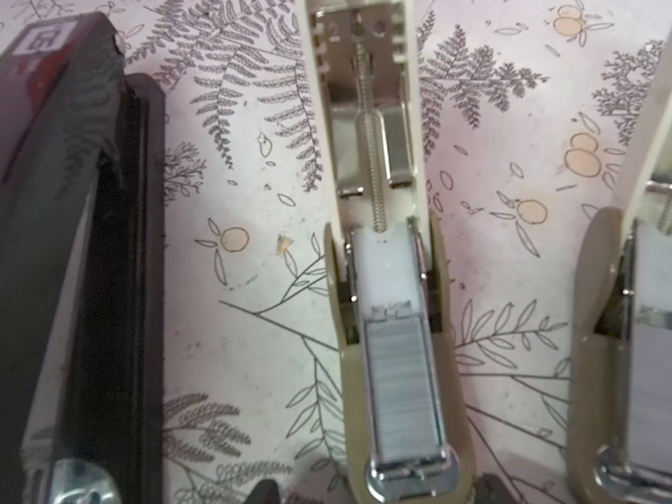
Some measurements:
Input: Give me the range from the camera to the point at (x=7, y=178).
a: 12 millimetres b: 89 millimetres c: 23 millimetres d: 45 millimetres
Output: b
Input: Give me the range from the camera to the point at (x=84, y=5).
a: 105 millimetres b: 203 millimetres
Output: b
Input: Give me the range from the camera to the point at (x=89, y=402).
a: 44 millimetres b: 113 millimetres c: 71 millimetres
Output: b
Input: Give me the range from the camera to the point at (x=604, y=420).
a: 50 millimetres b: 92 millimetres
Output: b
Input: Give me the range from the camera to the point at (x=444, y=282).
a: 252 millimetres b: 404 millimetres c: 158 millimetres d: 98 millimetres
Output: d
